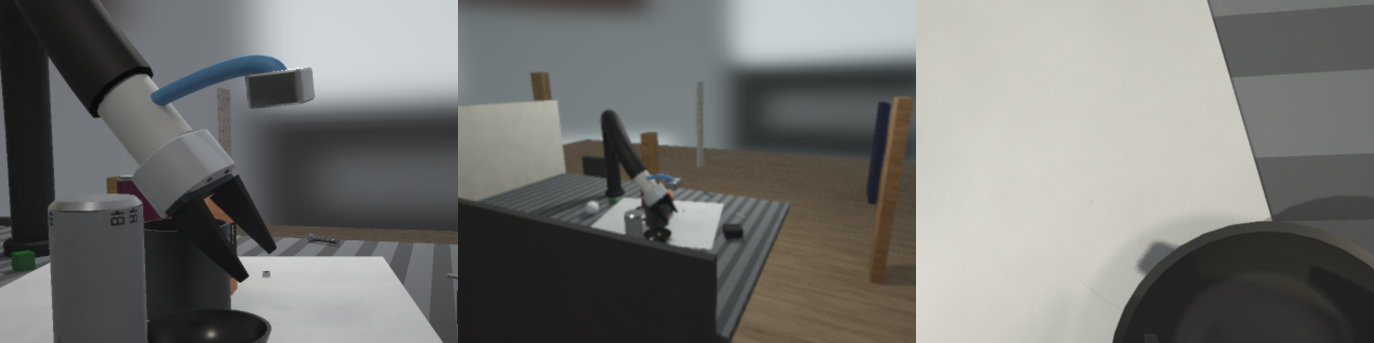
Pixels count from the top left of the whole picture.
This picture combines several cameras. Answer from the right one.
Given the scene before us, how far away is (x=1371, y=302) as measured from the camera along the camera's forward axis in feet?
0.529

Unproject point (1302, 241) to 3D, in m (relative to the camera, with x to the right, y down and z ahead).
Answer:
(0.047, 0.021, 0.158)

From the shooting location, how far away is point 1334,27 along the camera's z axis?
0.603ft

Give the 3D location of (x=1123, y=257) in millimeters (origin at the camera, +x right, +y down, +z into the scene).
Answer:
(-8, 31, 186)

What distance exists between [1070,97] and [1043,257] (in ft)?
0.195

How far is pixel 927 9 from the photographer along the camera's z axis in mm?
197

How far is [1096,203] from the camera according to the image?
0.615ft

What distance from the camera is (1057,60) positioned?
0.628 ft

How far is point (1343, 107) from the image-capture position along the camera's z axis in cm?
18.2

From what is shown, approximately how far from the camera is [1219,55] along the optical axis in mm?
186

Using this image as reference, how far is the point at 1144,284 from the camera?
0.155 m

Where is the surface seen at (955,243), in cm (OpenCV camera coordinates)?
(-7.1, 2.7, 19.2)

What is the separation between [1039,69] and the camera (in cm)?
19.2
